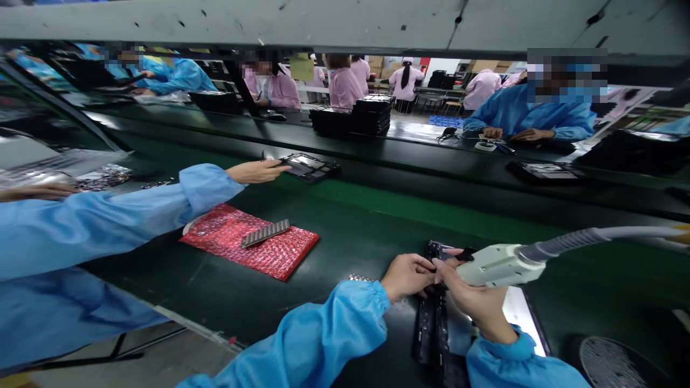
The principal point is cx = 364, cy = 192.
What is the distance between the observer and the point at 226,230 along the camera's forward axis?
39.6cm

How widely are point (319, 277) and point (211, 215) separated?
31.1 cm

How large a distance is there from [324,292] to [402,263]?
17.4cm

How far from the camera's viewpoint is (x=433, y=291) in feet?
0.979

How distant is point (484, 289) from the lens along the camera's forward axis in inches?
7.94

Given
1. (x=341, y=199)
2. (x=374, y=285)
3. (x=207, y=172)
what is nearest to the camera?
(x=374, y=285)

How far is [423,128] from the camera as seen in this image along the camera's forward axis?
3.443ft

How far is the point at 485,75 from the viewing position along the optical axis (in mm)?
2468

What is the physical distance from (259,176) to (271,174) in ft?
0.096

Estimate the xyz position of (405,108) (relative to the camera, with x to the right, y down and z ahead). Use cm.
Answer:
(88.5, -238.7, 358.6)

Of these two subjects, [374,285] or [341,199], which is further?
[341,199]

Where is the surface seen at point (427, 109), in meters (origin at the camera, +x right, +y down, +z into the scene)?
(1.366, -2.393, 3.620)

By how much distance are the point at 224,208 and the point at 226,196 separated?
0.042m

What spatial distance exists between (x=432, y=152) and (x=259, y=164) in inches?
34.50

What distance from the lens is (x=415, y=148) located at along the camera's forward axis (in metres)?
1.023

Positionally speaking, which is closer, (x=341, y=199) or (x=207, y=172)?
(x=207, y=172)

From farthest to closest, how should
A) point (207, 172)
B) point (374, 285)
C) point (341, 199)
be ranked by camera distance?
1. point (341, 199)
2. point (207, 172)
3. point (374, 285)

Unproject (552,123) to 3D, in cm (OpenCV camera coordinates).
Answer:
(104.3, -51.0, 92.5)

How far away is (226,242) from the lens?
0.380 m

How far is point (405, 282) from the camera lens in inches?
10.18

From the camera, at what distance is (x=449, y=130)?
3.246 feet

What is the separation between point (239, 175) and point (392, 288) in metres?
0.467

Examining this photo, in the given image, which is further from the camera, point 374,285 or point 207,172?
point 207,172
